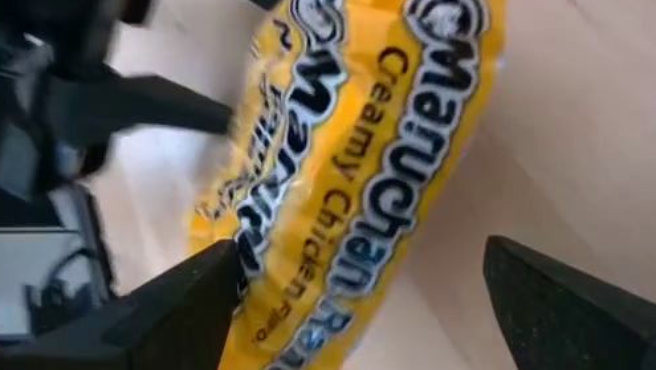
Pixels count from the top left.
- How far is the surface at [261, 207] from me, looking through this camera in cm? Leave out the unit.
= 10
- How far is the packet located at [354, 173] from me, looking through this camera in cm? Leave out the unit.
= 9
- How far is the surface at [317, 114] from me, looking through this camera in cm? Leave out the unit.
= 9
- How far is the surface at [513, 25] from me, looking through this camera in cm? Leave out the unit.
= 12
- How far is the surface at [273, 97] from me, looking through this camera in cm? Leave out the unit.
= 10
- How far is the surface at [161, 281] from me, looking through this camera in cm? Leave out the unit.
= 8
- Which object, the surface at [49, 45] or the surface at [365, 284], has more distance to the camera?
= surface at [49, 45]
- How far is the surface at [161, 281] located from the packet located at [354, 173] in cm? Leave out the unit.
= 4
